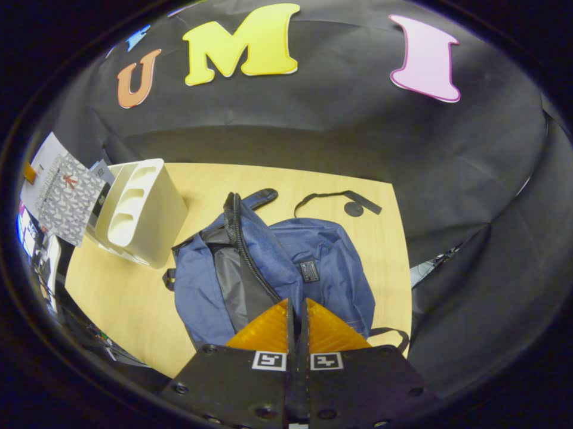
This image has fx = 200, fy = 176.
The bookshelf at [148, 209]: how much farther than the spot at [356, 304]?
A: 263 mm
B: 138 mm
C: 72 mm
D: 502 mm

C

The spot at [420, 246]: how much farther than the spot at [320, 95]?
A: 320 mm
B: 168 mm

A

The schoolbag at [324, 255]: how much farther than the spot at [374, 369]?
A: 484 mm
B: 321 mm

B

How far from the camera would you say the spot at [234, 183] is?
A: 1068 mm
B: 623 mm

B

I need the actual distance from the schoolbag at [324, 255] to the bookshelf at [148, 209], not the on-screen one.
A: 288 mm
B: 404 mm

B

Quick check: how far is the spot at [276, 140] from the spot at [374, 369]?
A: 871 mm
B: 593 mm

B

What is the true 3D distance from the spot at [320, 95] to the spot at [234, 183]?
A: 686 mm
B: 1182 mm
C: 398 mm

C

